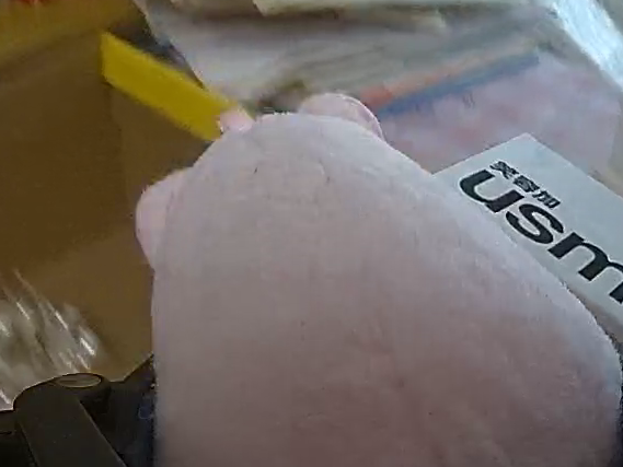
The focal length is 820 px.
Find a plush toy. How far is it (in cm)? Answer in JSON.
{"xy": [380, 383], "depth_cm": 10.0}
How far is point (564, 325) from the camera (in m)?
0.11
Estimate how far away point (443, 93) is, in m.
0.65
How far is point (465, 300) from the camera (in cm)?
10.4
